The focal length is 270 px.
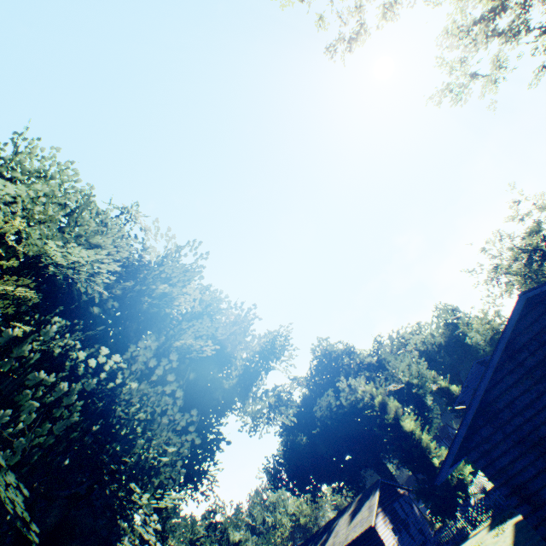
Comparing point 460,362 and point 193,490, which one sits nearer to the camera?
point 193,490

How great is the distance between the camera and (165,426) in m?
13.6

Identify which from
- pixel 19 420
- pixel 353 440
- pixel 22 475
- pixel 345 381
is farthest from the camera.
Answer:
pixel 345 381

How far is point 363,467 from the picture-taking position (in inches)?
1512

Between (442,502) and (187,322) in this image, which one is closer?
(187,322)

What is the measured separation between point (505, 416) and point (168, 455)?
1552cm

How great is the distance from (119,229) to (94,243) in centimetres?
204

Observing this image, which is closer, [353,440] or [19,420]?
[19,420]

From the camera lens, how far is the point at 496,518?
22.3m

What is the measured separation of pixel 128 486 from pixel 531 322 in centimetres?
2005

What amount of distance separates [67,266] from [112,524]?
17.5 m

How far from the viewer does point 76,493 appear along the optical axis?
15.1 m

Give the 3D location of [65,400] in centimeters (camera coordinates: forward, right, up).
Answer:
(1167, -888, -545)

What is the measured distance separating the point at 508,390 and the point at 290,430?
39.7 meters

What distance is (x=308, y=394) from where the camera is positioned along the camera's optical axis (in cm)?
5134

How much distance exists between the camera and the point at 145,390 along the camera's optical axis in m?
15.8

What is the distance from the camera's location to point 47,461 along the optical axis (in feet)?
38.4

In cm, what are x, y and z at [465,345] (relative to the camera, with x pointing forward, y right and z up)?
(7731, 5448, -2042)

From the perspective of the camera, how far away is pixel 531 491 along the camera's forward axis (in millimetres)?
7844

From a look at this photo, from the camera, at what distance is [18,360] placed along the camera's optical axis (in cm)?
1373

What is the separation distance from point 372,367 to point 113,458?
43.4 metres

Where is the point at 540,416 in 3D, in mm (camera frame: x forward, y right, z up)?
(8195, 8029, -4315)

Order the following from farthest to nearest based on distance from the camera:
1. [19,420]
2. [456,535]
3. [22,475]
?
[456,535] → [19,420] → [22,475]
